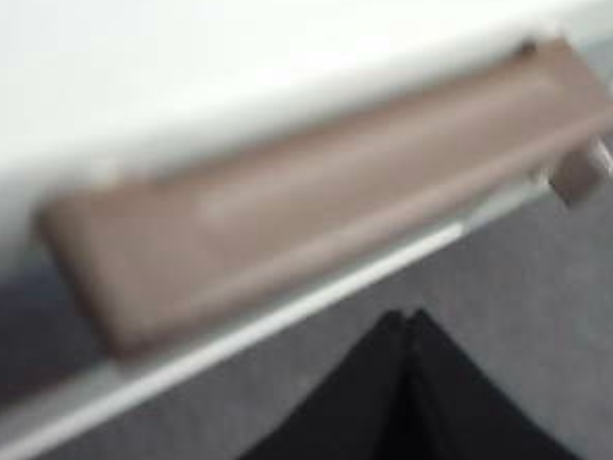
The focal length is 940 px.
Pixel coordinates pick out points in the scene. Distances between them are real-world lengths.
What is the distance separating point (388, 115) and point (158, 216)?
56mm

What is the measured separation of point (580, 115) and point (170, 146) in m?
0.103

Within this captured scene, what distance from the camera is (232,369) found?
14.31 inches

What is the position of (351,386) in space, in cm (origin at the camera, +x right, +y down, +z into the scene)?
(0.5, 1.7, 10.7)

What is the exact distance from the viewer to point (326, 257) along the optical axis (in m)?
0.169

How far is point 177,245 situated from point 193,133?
0.064ft

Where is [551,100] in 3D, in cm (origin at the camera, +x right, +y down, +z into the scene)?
(5.7, -3.0, 21.3)

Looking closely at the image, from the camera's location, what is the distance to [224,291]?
6.16 inches

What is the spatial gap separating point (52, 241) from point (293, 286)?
0.041 meters

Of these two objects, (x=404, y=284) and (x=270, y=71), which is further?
(x=404, y=284)

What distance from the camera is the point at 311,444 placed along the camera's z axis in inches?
3.71

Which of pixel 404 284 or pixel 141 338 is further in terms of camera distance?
pixel 404 284

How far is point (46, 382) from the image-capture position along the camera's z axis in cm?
23.7

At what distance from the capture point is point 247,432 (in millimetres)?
354

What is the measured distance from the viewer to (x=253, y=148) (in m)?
0.174

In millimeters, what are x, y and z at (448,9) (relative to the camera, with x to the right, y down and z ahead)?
(30, -47, 197)

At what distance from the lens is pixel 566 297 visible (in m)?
0.447

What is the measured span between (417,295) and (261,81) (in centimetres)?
25.8

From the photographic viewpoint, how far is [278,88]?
0.170 metres

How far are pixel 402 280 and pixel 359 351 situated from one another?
0.981 feet

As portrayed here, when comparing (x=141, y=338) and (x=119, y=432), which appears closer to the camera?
(x=141, y=338)

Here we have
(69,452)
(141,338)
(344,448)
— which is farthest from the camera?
(69,452)

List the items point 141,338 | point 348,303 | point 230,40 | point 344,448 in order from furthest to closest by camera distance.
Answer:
point 348,303 → point 230,40 → point 141,338 → point 344,448
